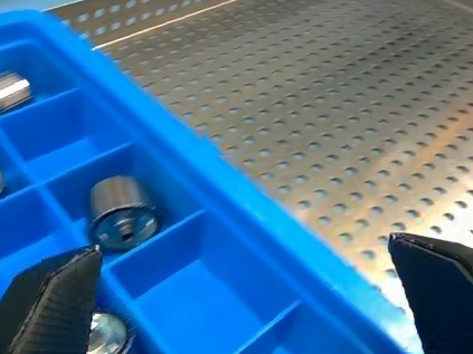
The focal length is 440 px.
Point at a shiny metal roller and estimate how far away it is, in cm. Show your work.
Location: (126, 219)
Edges: (92, 212), (158, 214)
Apparent span = √((158 - 92)² + (214 - 212)²) = 66 px
Physical span ≈ 2.9 cm
Depth = focal length · physical span / apparent span = 440 · 2.9 / 66 = 19.3 cm
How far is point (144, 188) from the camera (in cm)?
20.5
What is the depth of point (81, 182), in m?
0.210
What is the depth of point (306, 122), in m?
0.302
